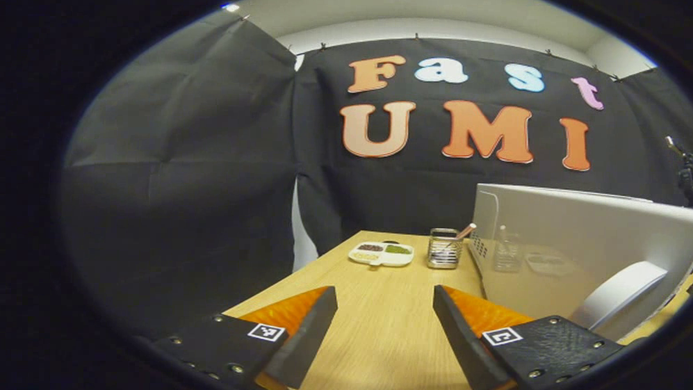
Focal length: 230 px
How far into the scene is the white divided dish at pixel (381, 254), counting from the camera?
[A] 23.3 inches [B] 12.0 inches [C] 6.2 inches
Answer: A
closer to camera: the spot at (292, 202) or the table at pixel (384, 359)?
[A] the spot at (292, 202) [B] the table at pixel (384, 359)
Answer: B
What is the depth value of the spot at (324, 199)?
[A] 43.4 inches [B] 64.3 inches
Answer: A
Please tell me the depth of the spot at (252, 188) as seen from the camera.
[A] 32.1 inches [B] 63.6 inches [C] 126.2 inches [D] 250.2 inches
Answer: A
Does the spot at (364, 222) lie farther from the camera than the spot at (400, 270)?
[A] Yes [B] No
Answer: A
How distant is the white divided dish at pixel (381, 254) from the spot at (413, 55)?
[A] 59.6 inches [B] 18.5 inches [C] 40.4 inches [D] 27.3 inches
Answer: C
